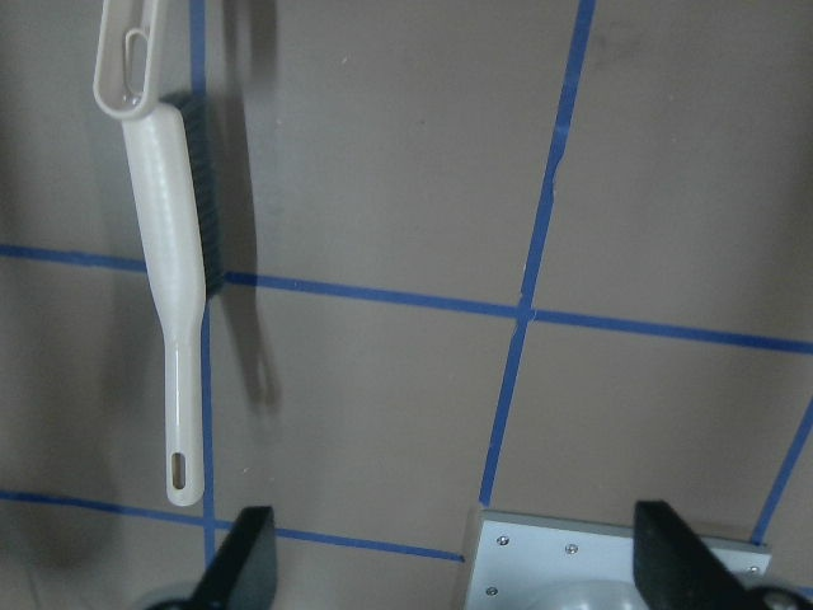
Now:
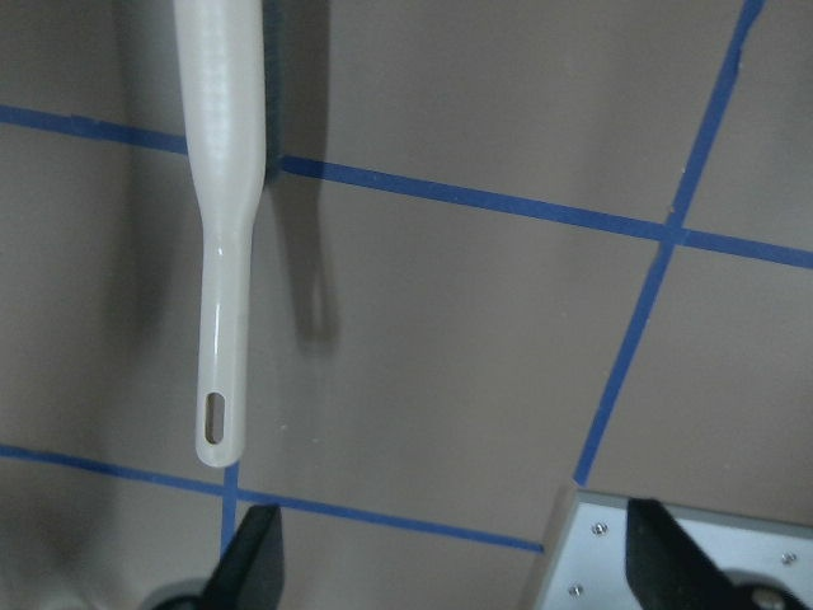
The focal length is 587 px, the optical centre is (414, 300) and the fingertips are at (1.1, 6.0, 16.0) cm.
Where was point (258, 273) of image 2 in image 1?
[216, 356]
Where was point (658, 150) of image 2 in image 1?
[504, 254]
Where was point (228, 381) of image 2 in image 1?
[187, 444]
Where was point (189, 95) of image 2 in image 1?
[148, 248]
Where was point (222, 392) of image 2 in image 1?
[184, 451]
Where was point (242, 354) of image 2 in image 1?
[197, 424]
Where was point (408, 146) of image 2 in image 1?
[317, 261]
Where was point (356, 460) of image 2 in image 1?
[305, 494]
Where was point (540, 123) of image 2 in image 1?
[413, 240]
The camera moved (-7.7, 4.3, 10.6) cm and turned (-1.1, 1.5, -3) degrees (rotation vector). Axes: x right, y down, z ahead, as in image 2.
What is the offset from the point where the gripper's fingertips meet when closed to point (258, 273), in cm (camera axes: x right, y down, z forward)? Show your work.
Match in image 1: (216, 356)
Lens distortion: small
Corrected for the turn = (216, 356) rotated by (1.1, -1.5, 3) degrees = (197, 334)
Parallax in x = 197 - 258 = -61 px
Pixels from centre = 197 - 414 = -217 px
Depth = (focal length * move right - pixels from centre * move ahead) / parallax = (587 * (-7.7) - (-217) * 10.6) / (-61) = (-4519.9 - (-2300.2)) / (-61) = -2219.7 / (-61) = 36.4 cm
Right of the camera = (x - centre x) * depth / focal length = (258 - 414) * 36.4 / 587 = -9.7 cm
Down from the camera = (y - centre y) * depth / focal length = (273 - 300) * 36.4 / 587 = -1.7 cm
Offset = (right, down, depth) - fingertips = (-9.7, -1.7, 36.4) - (1.1, 6.0, 16.0) = (-10.8, -7.7, 20.4) cm
Would closing now pinch that exact spot? no
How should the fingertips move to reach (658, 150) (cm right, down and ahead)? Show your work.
Match in image 1: (504, 254)
Lens distortion: small
Corrected for the turn = (504, 254) rotated by (1.1, -1.5, 3) degrees = (491, 247)
Parallax in x = 491 - 658 = -167 px
Pixels from centre = 491 - 414 = 77 px
Depth = (focal length * move right - pixels from centre * move ahead) / parallax = (587 * (-7.7) - 77 * 10.6) / (-167) = (-4519.9 - 816.2) / (-167) = -5336.1 / (-167) = 32.0 cm
Right of the camera = (x - centre x) * depth / focal length = (658 - 414) * 32.0 / 587 = 13.3 cm
Down from the camera = (y - centre y) * depth / focal length = (150 - 300) * 32.0 / 587 = -8.2 cm
Offset = (right, down, depth) - fingertips = (13.3, -8.2, 32.0) - (1.1, 6.0, 16.0) = (12.2, -14.2, 16.0) cm
Would closing now pinch that exact spot? no
